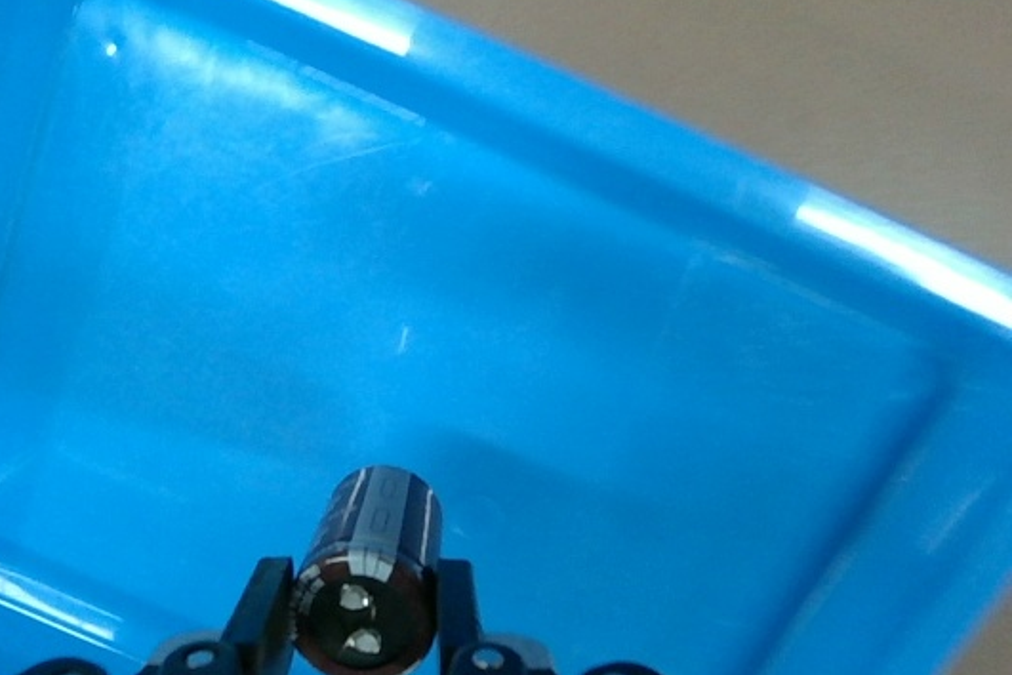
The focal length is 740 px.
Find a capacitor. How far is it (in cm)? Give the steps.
Location: (366, 584)
Endpoints: (299, 570), (434, 578)
Size in pixels = sqrt((434 - 299)^2 + (578 - 570)^2) = 135 px
Actual size ≈ 2.7 cm
Distance = focal length * actual size / size in pixels = 740 * 2.7 / 135 = 14.8 cm
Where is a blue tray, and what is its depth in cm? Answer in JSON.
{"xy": [239, 231], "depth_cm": 22.5}
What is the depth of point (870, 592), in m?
0.23
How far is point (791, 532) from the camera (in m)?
0.24
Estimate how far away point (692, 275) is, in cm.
22.0
